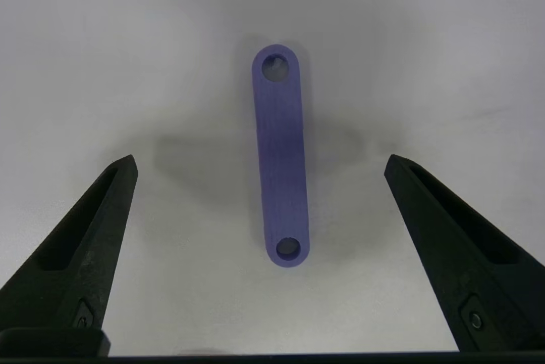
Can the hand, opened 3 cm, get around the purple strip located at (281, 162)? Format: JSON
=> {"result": true}
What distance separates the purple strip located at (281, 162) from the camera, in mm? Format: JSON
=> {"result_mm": 128}
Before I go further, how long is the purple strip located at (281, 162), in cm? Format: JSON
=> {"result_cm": 8.8}
